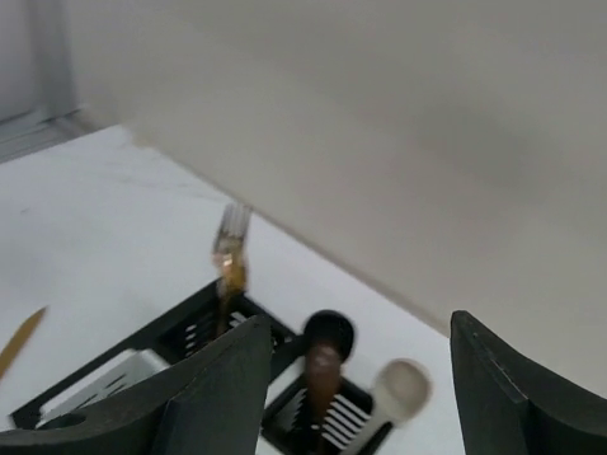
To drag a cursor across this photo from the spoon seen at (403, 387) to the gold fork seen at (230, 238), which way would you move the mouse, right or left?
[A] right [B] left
B

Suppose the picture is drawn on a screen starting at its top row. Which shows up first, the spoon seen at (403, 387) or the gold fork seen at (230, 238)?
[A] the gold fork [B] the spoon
A

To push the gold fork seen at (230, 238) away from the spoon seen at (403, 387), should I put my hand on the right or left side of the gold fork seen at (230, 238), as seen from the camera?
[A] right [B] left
A

